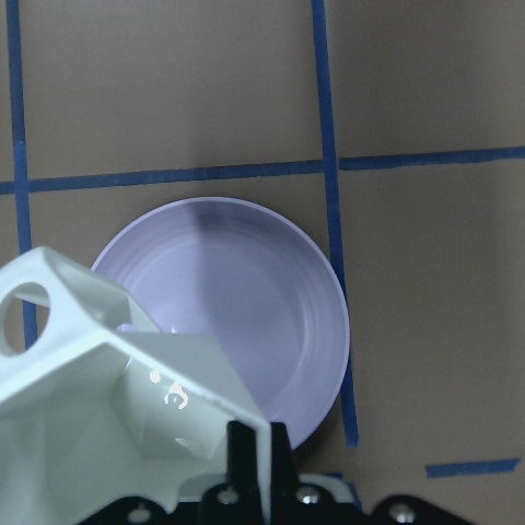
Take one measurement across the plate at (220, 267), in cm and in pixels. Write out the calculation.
True size ≈ 18.1 cm
Edge pixels: (153, 211), (341, 376)
Apparent size = √((341 − 153)² + (376 − 211)²) = 250 px
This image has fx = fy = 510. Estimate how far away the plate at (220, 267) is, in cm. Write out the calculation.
Depth = focal length × true size ÷ apparent size = 510 × 18.1 ÷ 250 = 36.9 cm
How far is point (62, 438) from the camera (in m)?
0.180
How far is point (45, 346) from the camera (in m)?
0.146
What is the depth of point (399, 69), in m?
0.392
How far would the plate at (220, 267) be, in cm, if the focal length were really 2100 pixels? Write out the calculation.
Depth = focal length × true size ÷ apparent size = 2100 × 18.1 ÷ 250 = 152.0 cm
